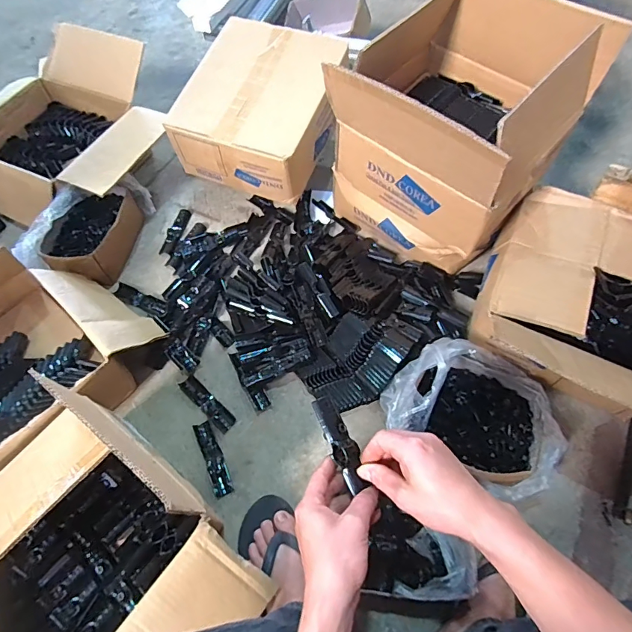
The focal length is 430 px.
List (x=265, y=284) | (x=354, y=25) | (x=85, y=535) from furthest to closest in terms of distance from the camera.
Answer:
(x=354, y=25) → (x=265, y=284) → (x=85, y=535)

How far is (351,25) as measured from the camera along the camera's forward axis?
1109mm

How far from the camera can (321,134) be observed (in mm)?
867

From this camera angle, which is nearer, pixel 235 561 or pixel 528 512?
pixel 235 561

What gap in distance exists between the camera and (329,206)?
3.310 ft

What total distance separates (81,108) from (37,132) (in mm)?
129

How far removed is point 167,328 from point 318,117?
1.657 feet

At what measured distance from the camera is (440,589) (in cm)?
59.0

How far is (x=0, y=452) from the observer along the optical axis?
61.7 cm

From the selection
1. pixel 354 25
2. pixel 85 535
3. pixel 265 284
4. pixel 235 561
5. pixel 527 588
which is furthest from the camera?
pixel 354 25

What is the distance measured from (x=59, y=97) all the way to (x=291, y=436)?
107.7 centimetres

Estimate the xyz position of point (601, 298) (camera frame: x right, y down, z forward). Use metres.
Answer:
(0.453, -0.026, 0.720)

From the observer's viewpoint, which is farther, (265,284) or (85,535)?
(265,284)

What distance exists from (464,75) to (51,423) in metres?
0.956

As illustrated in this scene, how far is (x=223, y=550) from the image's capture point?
56.0 centimetres

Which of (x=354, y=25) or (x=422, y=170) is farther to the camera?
(x=354, y=25)

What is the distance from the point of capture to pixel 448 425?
0.699m

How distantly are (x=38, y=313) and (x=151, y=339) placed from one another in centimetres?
23.6

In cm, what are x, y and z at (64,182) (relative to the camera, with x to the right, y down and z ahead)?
(-54.0, -28.4, 89.3)

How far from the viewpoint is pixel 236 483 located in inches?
28.20

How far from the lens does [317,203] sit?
1.009 meters

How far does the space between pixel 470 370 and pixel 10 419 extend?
0.752 meters

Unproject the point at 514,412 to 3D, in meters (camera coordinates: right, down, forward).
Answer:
(0.316, 0.157, 0.716)
